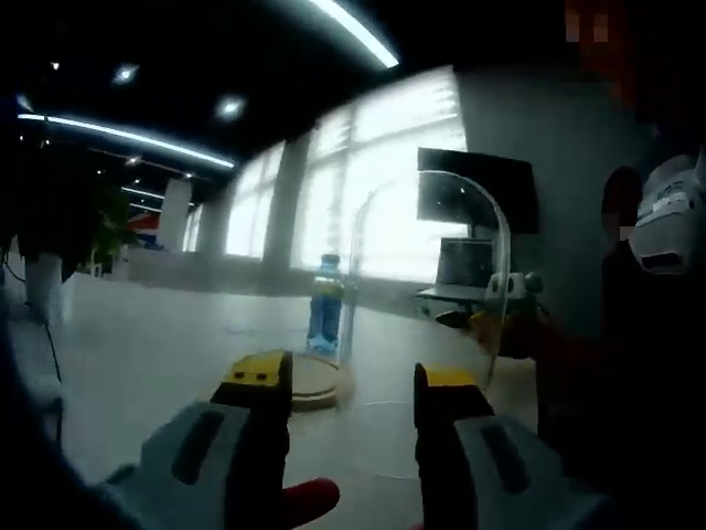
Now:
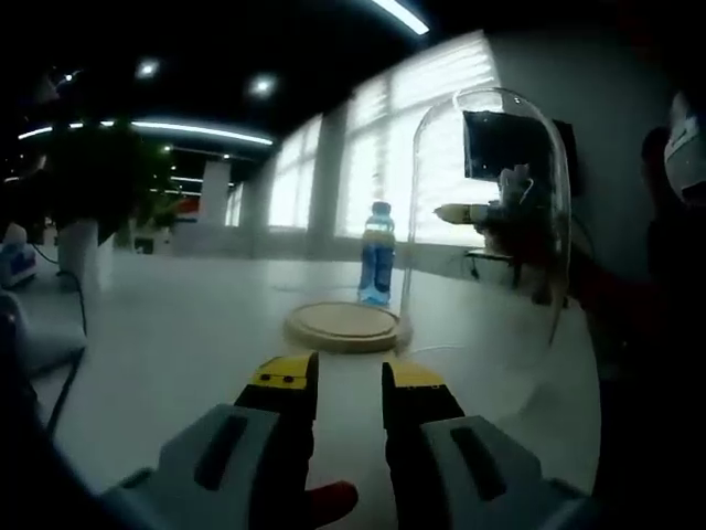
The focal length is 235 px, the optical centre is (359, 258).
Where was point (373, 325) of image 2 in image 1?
[317, 382]
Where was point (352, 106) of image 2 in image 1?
[315, 135]
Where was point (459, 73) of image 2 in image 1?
[423, 108]
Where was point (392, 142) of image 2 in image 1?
[351, 176]
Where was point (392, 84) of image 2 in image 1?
[356, 116]
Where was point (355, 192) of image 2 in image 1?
[312, 224]
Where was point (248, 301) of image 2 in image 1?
[203, 347]
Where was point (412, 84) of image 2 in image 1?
[376, 117]
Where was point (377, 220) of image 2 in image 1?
[325, 273]
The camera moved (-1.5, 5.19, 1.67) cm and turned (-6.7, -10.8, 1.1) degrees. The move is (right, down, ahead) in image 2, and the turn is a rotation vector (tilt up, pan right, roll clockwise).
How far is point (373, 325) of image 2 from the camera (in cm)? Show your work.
Match in image 1: (317, 382)
Lens distortion: too large to triangulate
Depth ≈ 31.1 cm
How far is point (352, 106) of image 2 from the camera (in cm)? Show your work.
Match in image 1: (315, 135)
Lens distortion: too large to triangulate
Depth ≈ 246.8 cm
